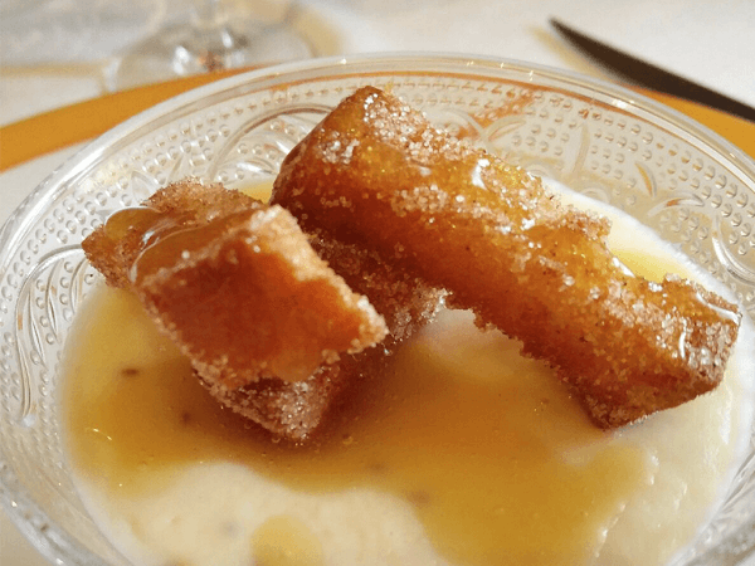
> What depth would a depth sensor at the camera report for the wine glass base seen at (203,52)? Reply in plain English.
38.9 centimetres or so.
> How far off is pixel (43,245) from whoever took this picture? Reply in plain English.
I'd say 25.0 centimetres.
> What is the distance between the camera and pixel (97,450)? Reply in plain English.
I'd say 23.0 centimetres.
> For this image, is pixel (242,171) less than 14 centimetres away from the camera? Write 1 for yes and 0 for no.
0
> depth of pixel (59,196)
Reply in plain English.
About 25.2 centimetres.
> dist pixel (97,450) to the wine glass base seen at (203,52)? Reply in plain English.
Approximately 19.0 centimetres.
